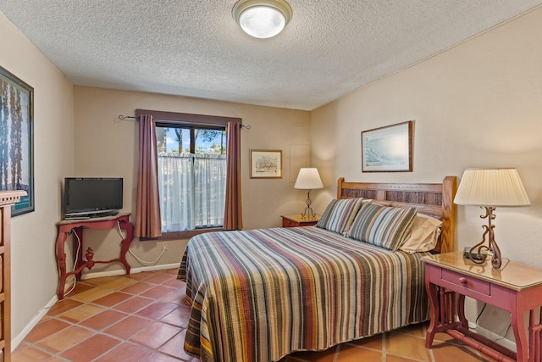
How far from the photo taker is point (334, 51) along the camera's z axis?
2484mm

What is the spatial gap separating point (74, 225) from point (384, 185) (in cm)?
351

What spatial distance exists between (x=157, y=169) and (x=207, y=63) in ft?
5.66

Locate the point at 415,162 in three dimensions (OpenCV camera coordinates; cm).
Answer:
(149, -19, 276)

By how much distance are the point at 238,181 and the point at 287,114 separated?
145 centimetres

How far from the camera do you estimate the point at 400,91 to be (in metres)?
2.91

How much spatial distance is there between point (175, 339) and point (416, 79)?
10.8 ft

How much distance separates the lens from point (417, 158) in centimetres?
273

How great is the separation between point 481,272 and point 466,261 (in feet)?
0.75

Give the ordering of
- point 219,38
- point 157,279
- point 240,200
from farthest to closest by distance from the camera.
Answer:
1. point 240,200
2. point 157,279
3. point 219,38

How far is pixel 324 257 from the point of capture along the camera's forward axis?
82.0 inches

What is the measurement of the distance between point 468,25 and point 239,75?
2.14 m

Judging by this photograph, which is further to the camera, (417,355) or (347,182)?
(347,182)

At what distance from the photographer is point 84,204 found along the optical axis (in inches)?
123

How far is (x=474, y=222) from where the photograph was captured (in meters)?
2.22

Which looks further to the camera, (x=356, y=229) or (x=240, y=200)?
(x=240, y=200)

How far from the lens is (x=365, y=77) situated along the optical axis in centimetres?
313

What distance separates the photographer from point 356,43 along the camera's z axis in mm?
2344

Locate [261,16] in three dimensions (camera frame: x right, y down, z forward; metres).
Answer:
(-0.07, -1.13, 1.84)

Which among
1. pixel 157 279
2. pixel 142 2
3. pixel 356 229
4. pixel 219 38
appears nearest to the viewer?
pixel 142 2

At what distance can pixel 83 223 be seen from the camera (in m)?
3.02

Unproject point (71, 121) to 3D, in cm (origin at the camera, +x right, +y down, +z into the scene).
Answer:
(-249, -74, 333)

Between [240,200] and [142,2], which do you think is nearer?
[142,2]
